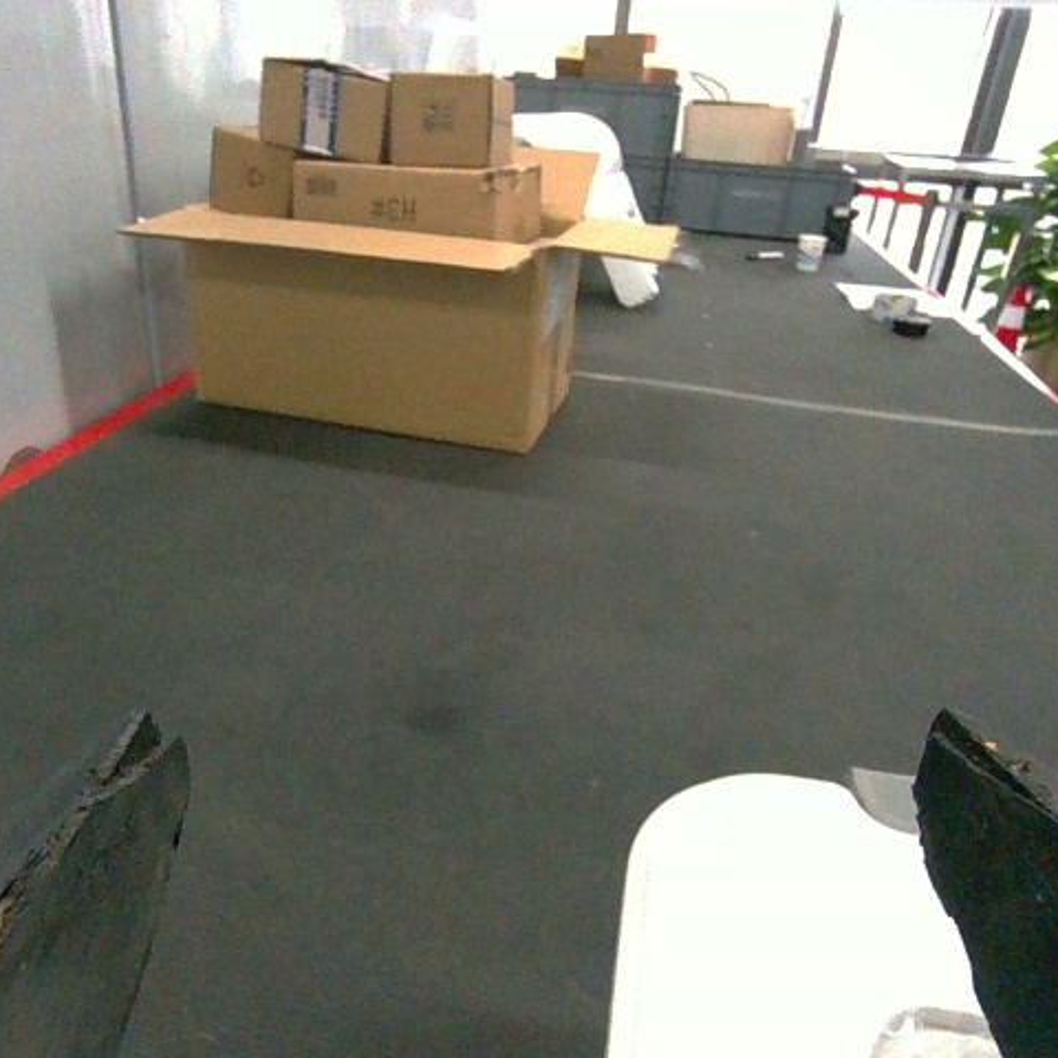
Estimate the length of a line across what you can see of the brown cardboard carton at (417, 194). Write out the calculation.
Actual size ≈ 6.8 cm
Endpoints: (417, 230), (418, 168)
Size in the image = √((418 − 417)² + (230 − 168)²) = 62 px
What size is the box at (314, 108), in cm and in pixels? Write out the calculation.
Actual size ≈ 15.0 cm
Endpoints: (261, 103), (386, 115)
Size in the image = √((386 − 261)² + (115 − 103)²) = 126 px
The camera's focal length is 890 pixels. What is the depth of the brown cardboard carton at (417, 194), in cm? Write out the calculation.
Depth = focal length × actual size ÷ size in the image = 890 × 6.8 ÷ 62 = 97.6 cm
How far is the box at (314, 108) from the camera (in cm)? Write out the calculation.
Depth = focal length × actual size ÷ size in the image = 890 × 15.0 ÷ 126 = 106.0 cm
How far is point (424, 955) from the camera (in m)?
0.466
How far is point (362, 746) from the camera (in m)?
0.614
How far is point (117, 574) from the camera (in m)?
0.806
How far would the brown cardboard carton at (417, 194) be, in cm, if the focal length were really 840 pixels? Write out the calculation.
Depth = focal length × actual size ÷ size in the image = 840 × 6.8 ÷ 62 = 92.1 cm
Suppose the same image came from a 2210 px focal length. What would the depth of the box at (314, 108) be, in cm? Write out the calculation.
Depth = focal length × actual size ÷ size in the image = 2210 × 15.0 ÷ 126 = 263.1 cm
